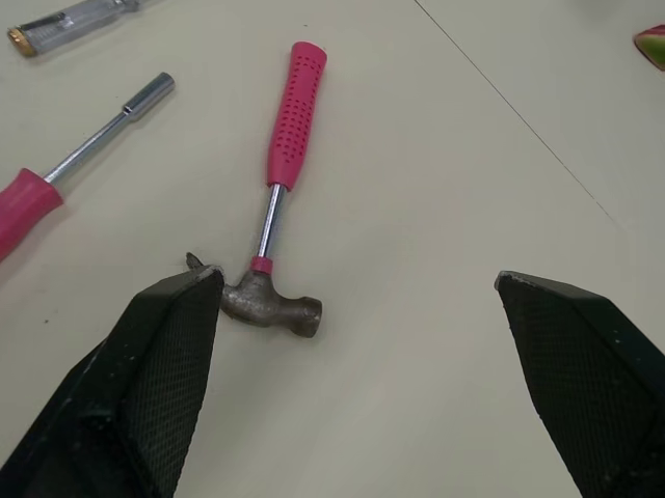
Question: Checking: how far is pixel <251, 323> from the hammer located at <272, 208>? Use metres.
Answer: around 0.061 metres

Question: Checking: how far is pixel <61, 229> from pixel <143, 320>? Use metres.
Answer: around 0.155 metres

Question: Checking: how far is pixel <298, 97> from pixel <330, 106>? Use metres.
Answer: around 0.027 metres

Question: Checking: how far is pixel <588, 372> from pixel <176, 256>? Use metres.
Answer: around 0.183 metres

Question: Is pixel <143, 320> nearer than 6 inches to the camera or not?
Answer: yes

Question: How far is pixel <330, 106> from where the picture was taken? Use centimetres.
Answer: around 25.7 centimetres

